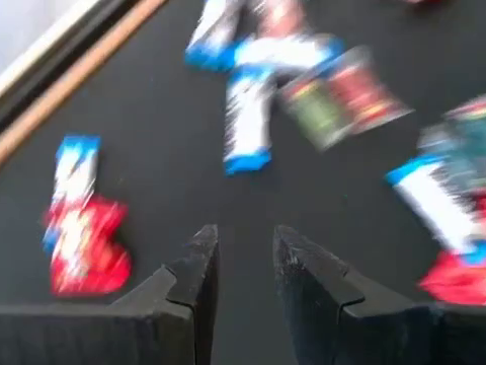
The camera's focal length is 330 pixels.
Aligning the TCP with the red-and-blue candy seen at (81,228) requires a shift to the left.
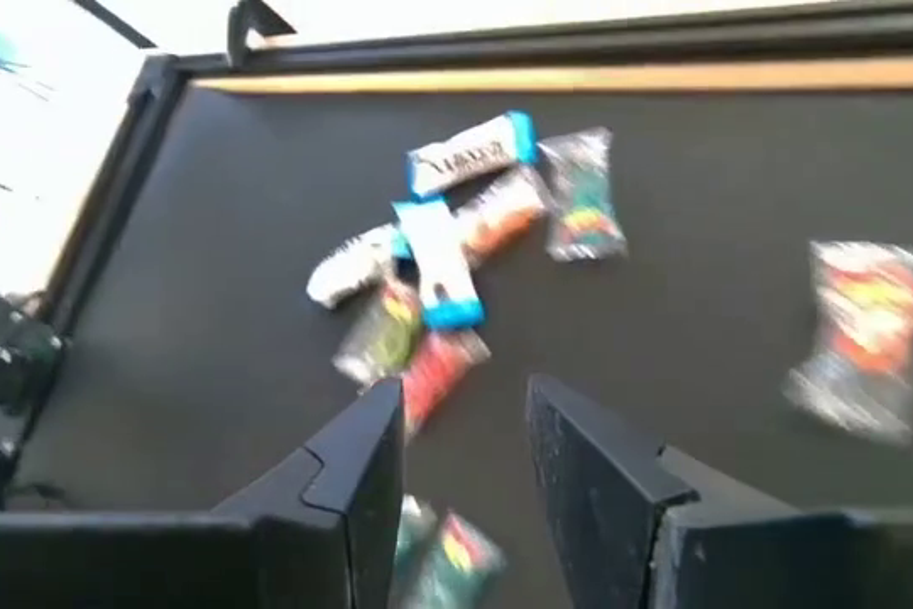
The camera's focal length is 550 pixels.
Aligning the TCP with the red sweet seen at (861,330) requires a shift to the right.
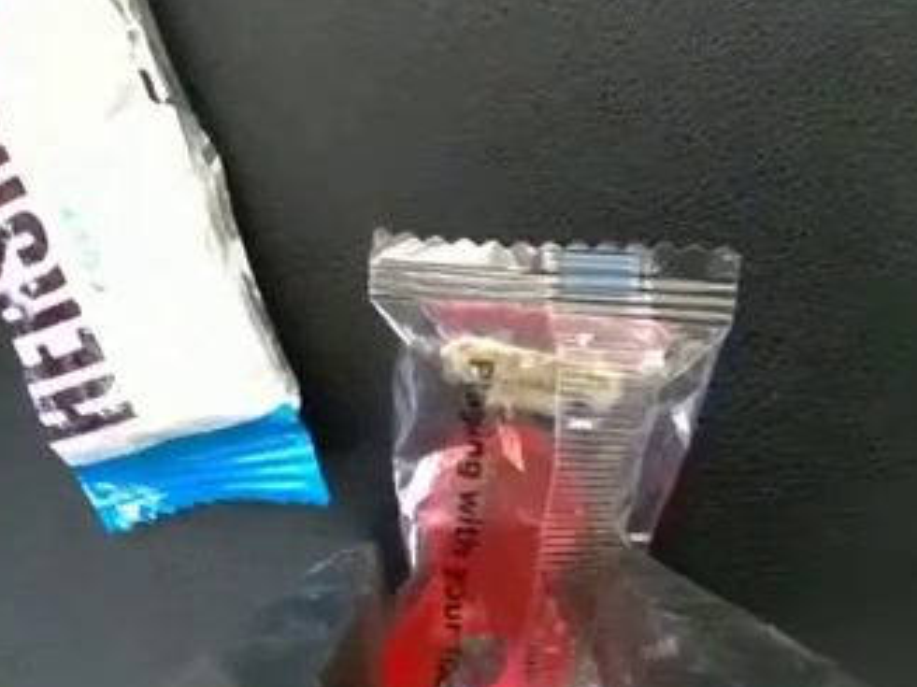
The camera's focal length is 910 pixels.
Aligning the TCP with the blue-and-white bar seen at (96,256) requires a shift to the left.
